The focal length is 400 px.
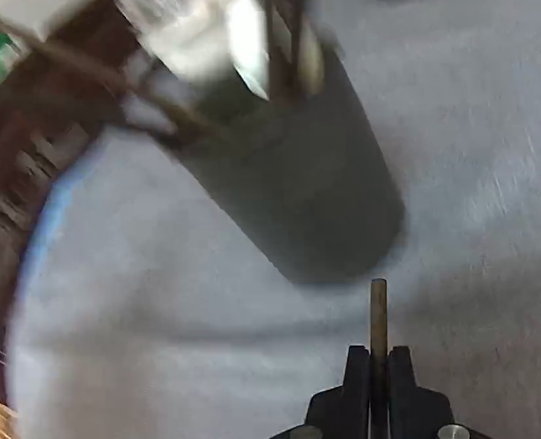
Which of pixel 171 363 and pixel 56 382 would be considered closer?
pixel 171 363

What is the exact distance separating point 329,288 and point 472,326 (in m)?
0.073

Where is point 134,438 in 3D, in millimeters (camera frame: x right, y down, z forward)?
(-88, 123, 202)

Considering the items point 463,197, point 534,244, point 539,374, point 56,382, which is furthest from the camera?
point 56,382

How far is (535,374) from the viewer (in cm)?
11.9

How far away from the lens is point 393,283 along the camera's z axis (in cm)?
17.9

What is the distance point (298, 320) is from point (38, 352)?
0.276m

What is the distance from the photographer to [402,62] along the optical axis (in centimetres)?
29.7

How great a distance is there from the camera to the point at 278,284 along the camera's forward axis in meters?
0.215

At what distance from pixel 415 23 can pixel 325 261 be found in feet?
0.926

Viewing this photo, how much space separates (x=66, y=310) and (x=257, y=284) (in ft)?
0.703

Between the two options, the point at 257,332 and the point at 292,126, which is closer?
the point at 292,126

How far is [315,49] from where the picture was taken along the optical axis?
134mm

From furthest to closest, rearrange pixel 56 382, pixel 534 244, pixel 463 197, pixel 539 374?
pixel 56 382, pixel 463 197, pixel 534 244, pixel 539 374

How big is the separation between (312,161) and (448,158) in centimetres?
10.3

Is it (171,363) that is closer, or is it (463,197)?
(463,197)

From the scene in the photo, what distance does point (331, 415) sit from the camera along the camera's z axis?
84 mm

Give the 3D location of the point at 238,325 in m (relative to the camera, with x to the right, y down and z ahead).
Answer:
(-0.019, 0.056, 0.212)

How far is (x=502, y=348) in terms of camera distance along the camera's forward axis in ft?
0.434

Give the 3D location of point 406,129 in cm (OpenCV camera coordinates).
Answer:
(8.5, -5.9, 24.2)

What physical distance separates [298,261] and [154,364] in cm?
11.7

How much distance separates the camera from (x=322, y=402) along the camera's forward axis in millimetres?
91

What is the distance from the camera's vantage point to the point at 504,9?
290 millimetres
